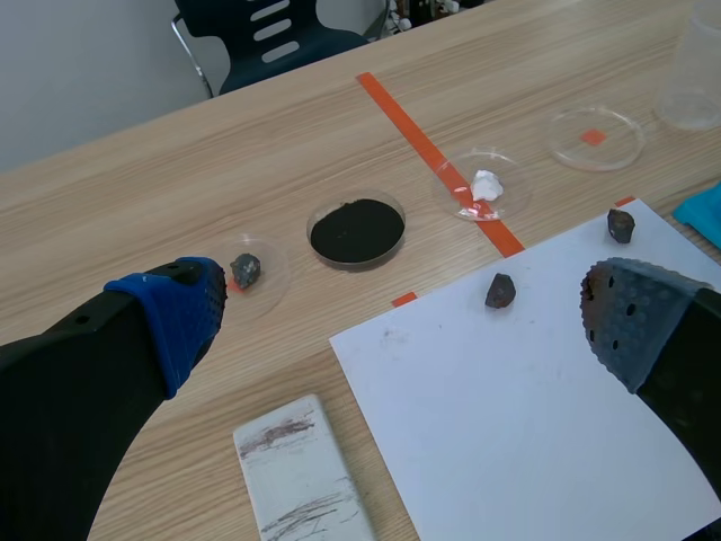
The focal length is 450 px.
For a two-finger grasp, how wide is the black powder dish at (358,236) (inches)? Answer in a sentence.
The breadth of the black powder dish at (358,236) is about 3.4 in.
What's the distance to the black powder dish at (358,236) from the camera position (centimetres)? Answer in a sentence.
In this image, the depth of the black powder dish at (358,236) is roughly 39.9 cm.
